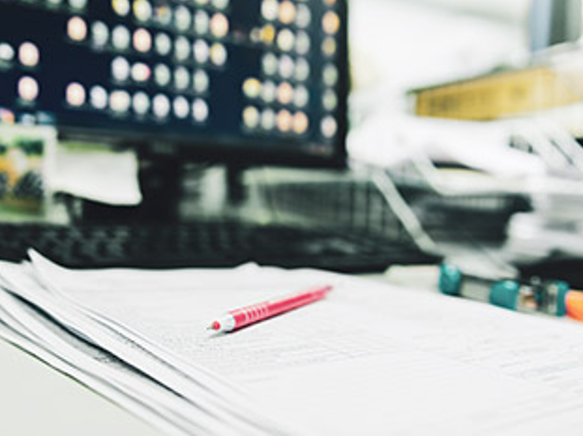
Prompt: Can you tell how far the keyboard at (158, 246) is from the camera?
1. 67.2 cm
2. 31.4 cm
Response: 1

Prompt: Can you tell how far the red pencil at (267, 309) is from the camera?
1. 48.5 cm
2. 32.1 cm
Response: 1

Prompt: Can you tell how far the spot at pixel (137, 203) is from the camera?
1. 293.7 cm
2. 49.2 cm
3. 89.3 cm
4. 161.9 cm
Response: 3

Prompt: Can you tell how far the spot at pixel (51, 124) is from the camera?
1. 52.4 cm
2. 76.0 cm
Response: 2

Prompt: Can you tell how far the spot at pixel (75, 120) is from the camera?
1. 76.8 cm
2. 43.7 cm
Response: 1

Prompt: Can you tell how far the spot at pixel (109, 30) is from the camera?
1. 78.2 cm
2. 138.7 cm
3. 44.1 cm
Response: 1

